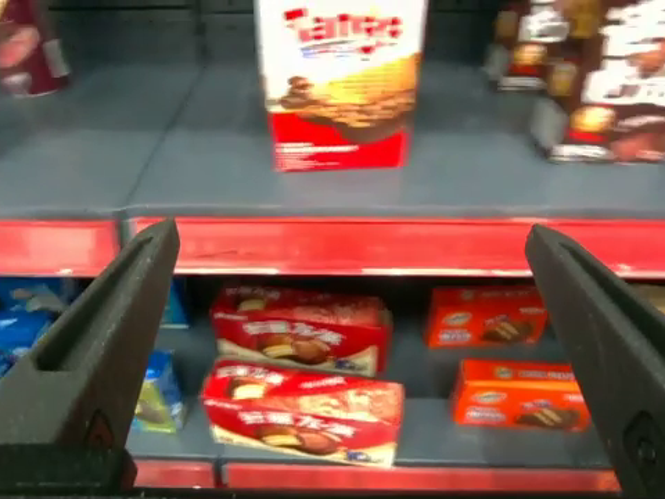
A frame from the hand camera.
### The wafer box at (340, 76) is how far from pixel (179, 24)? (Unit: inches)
Best guess: 11.4 inches.

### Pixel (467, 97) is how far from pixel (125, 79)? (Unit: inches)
Best guess: 14.8 inches.

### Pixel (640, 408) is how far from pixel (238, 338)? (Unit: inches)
Best guess: 25.4 inches.

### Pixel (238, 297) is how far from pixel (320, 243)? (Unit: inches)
Best guess: 14.5 inches.

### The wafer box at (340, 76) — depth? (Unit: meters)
The wafer box at (340, 76) sits about 0.329 meters away.

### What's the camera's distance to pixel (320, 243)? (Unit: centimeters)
Depth: 32.5 centimeters.

